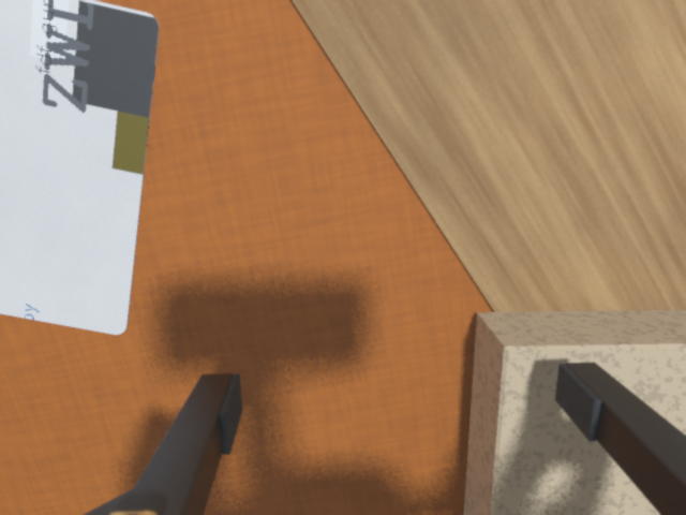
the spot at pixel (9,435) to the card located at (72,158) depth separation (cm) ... 2.1
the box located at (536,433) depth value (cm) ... 12.1
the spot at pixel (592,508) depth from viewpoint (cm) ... 12.6
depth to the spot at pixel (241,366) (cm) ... 14.2
